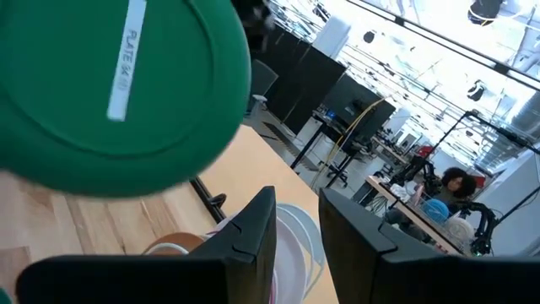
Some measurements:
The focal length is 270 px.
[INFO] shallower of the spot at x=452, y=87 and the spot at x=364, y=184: the spot at x=364, y=184
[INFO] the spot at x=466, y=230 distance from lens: 2.06 m
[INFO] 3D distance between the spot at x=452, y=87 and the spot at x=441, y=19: 1.66 m
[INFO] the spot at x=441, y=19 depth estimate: 3.45 m
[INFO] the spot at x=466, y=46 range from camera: 2.97 m
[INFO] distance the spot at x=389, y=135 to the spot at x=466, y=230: 3.19 m
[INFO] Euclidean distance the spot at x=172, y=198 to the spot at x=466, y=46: 3.53 m
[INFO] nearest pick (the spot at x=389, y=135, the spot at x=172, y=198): the spot at x=172, y=198
